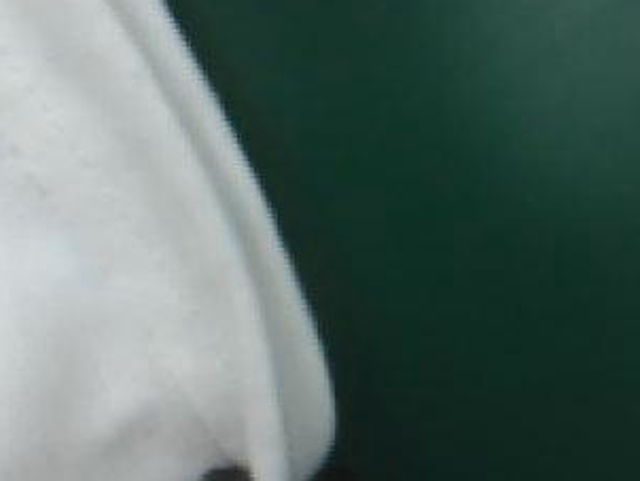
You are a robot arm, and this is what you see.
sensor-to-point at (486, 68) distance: 0.101 metres
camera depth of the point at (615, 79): 0.101 metres
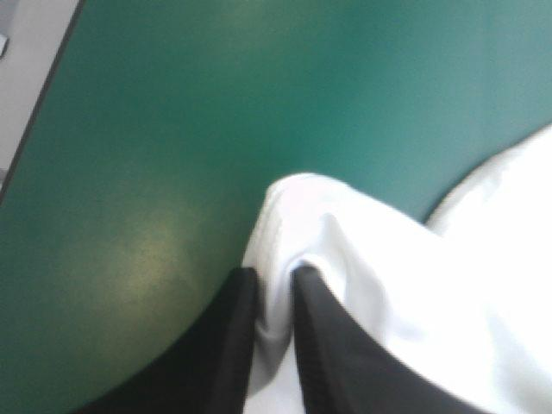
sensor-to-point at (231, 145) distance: 0.154 metres
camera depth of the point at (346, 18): 0.154 metres
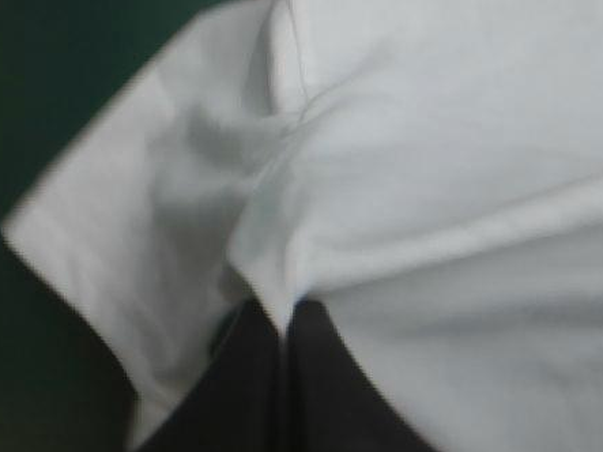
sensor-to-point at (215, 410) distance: 0.083 metres
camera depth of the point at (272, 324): 0.106 metres
